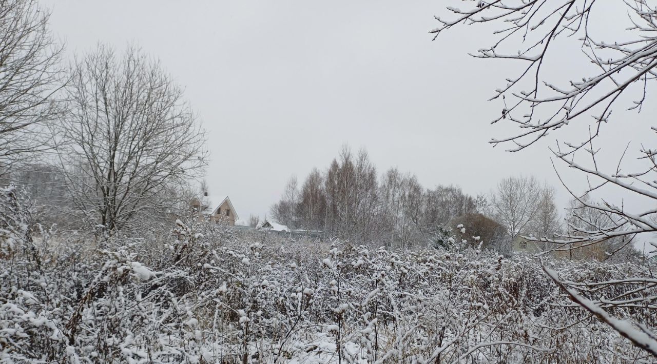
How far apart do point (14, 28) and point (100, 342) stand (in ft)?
28.5

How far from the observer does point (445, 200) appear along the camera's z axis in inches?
1662

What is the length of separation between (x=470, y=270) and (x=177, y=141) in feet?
31.4

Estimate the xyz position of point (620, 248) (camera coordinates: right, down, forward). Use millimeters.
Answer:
(1662, 378, 1835)

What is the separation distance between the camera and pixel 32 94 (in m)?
7.68

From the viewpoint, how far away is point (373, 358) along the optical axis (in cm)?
262

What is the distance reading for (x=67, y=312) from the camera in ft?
9.47

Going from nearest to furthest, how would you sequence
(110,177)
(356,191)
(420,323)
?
(420,323)
(110,177)
(356,191)

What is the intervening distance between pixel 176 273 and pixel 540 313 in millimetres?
6482

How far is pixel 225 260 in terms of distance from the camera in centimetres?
512

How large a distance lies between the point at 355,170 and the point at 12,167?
47.7ft

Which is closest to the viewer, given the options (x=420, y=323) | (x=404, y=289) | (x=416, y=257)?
(x=420, y=323)

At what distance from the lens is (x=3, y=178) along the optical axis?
7.14 meters

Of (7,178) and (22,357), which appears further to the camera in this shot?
(7,178)

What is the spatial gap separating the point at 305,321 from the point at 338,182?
15.3m

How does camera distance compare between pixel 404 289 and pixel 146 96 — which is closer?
pixel 404 289

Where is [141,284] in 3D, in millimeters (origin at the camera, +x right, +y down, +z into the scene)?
(-2018, 1110, 3480)

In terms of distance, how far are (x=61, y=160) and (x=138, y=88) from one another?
2965mm

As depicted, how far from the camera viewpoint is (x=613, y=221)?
6.79 feet

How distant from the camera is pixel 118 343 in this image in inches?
103

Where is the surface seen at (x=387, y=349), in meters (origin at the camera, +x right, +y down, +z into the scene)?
(0.53, 1.52, 2.91)

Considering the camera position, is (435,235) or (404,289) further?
(435,235)

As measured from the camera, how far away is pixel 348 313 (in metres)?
4.90
